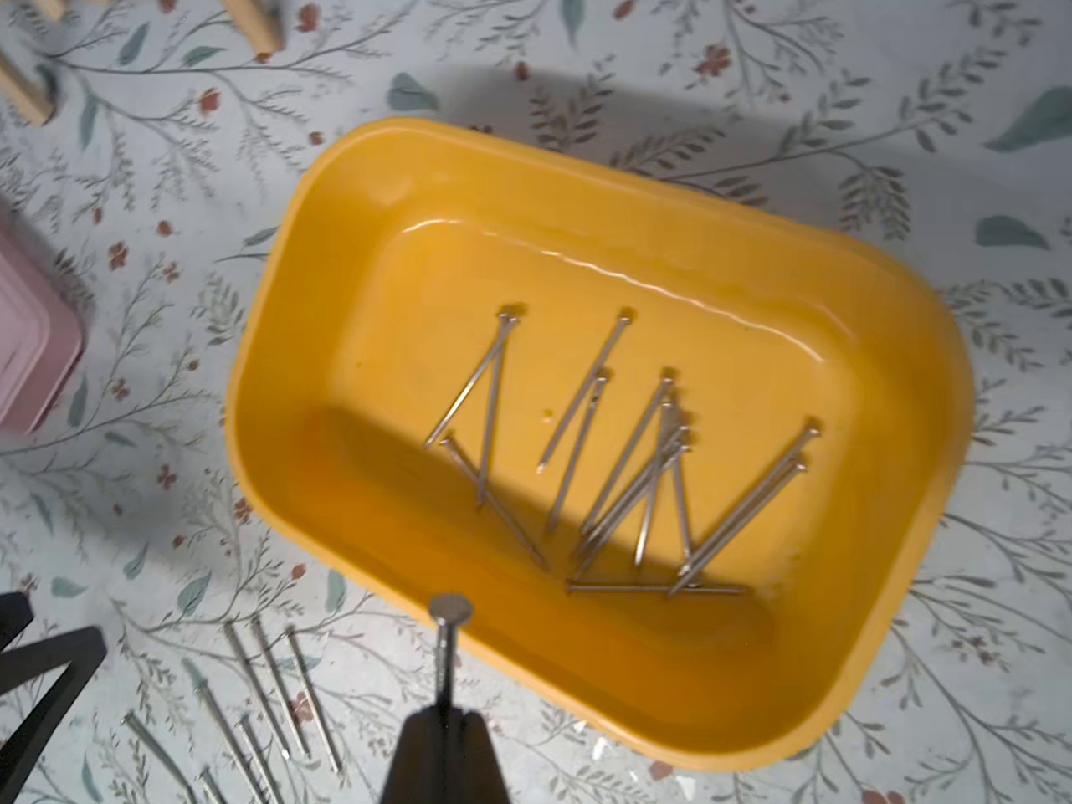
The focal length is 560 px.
**Question:** Any matte floral-print worktop in view? Return a boolean.
**Answer:** True

